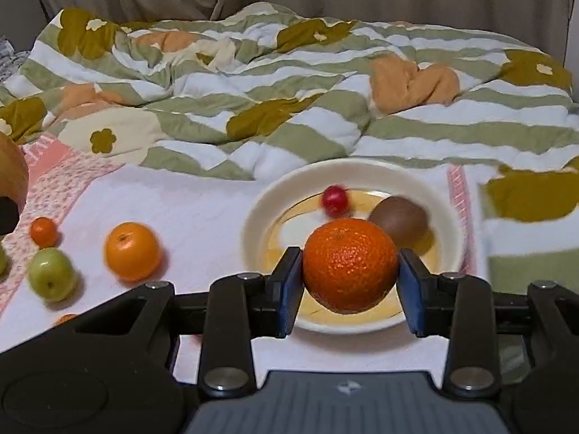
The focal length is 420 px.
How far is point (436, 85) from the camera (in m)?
0.946
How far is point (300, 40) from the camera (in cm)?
121.1
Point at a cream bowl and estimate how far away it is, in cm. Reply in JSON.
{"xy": [258, 224], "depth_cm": 38.7}
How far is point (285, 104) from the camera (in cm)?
92.1
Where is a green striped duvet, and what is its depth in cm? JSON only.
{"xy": [285, 94], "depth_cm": 97.4}
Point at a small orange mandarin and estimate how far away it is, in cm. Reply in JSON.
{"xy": [350, 266], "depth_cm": 12.4}
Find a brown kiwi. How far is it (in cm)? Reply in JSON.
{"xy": [397, 219], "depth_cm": 36.0}
